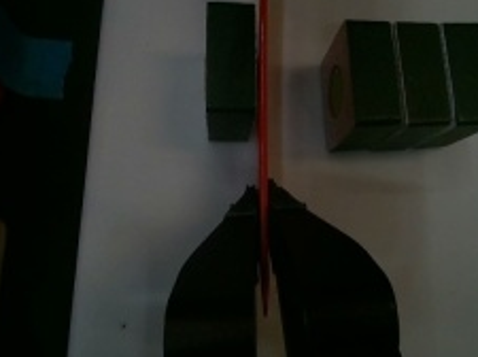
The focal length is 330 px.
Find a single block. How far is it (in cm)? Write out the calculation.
Location: (234, 69)
Edges: (207, 72), (255, 72)
Apparent size = 255 - 207 = 48 px
Real size ~ 1.9 cm
Distance from the camera = focal length * real size / apparent size = 330 * 1.9 / 48 = 13.1 cm
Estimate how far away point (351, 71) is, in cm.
13.4
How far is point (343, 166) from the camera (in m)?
0.16
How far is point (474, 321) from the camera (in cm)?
15.8
